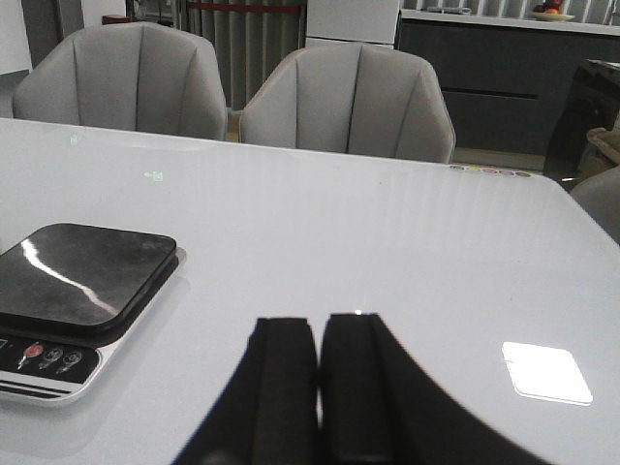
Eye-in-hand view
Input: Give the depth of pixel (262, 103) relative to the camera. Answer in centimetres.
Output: 108.6 centimetres.
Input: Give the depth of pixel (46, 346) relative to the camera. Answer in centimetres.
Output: 33.7 centimetres.
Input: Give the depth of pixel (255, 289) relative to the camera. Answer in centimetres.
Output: 46.2 centimetres.
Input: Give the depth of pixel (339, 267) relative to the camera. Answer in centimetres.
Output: 50.8 centimetres.
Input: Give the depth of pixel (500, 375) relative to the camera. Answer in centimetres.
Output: 37.9 centimetres.
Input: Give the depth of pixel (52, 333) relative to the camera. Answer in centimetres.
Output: 34.6 centimetres.
